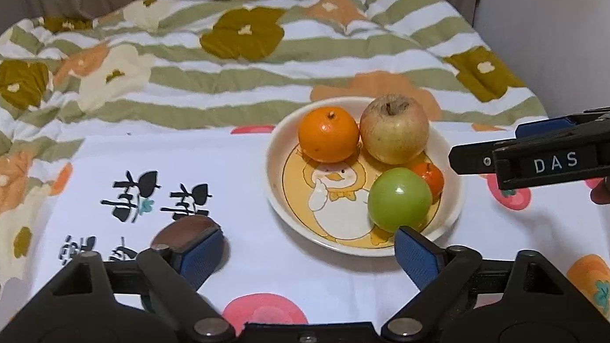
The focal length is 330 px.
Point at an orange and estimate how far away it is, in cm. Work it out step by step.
Pixel: (328, 133)
Endpoints: (298, 134), (359, 134)
Size in the image = 359 - 298 = 61 px
Actual size ~ 6.0 cm
Distance = focal length * actual size / size in the image = 330 * 6.0 / 61 = 32.5 cm
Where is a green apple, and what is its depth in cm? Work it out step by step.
Pixel: (399, 197)
Endpoints: (384, 230), (413, 172)
Size in the image = sqrt((413 - 384)**2 + (230 - 172)**2) = 65 px
Actual size ~ 5.4 cm
Distance = focal length * actual size / size in the image = 330 * 5.4 / 65 = 27.4 cm
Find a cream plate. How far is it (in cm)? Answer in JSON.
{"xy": [328, 214], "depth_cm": 29.7}
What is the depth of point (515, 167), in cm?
13.9
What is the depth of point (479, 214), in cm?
30.2
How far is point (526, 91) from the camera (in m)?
0.672
